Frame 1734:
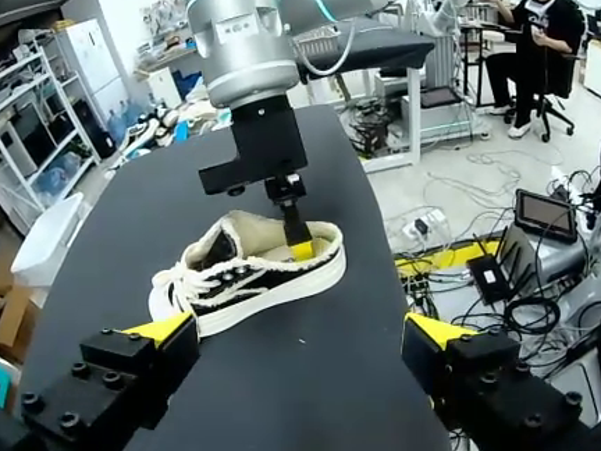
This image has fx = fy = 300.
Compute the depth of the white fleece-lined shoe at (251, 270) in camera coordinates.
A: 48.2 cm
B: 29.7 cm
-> B
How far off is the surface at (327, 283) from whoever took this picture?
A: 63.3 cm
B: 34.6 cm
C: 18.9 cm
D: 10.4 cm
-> B
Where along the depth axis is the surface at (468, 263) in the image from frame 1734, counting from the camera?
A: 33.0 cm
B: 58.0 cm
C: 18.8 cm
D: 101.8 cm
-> D
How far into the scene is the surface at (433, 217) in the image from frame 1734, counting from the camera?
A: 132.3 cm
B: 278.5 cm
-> A
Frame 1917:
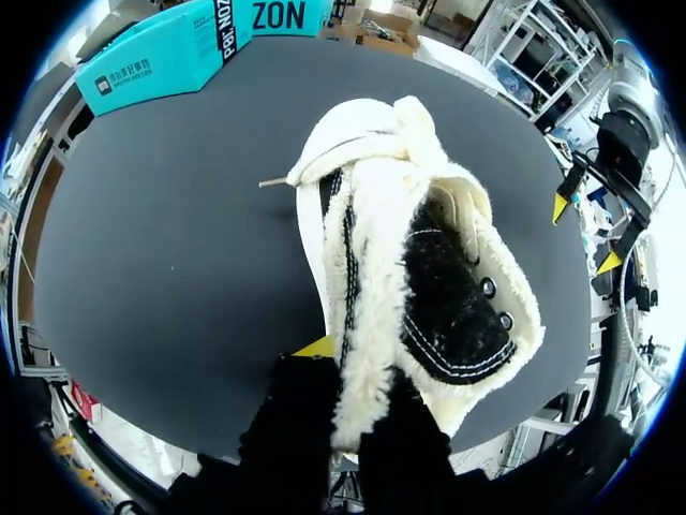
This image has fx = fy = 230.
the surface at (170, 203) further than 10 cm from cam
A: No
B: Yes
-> B
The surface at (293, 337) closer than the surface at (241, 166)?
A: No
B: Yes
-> B
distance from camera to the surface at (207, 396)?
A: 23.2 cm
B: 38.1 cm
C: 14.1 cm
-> C
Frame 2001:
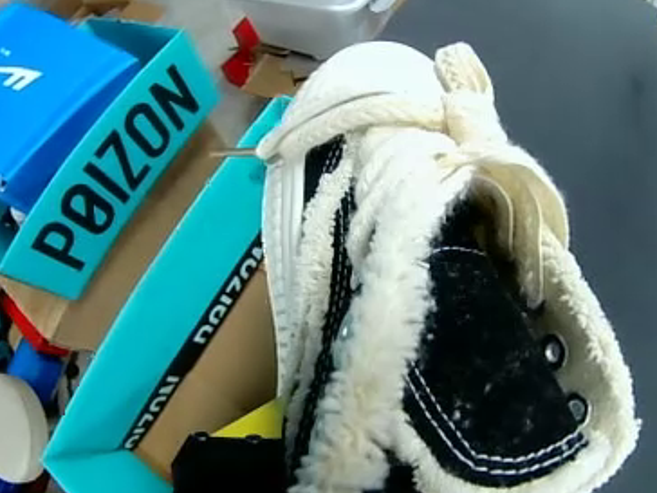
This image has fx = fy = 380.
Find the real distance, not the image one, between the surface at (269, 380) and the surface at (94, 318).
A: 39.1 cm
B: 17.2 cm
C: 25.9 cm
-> A
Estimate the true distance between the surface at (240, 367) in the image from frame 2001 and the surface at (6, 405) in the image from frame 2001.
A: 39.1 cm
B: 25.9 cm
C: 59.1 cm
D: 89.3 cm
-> D
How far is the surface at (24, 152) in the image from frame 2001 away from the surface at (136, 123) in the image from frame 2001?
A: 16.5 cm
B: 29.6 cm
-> A
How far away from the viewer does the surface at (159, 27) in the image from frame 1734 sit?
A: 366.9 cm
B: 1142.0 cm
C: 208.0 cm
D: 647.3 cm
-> A
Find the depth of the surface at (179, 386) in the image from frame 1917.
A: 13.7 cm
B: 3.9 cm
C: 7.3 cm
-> A
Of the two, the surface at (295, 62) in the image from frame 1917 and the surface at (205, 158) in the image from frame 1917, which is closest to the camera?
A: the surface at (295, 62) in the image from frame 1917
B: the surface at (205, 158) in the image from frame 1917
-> B
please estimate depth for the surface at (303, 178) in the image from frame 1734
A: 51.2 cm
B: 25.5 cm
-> A
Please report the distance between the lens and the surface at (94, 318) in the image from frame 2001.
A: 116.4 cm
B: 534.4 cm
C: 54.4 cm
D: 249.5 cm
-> C
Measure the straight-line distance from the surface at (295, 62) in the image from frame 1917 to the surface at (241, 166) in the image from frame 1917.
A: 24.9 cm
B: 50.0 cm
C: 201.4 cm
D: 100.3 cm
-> A
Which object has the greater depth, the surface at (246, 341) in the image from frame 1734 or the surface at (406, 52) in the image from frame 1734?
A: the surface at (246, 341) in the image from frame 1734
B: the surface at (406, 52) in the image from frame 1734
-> B
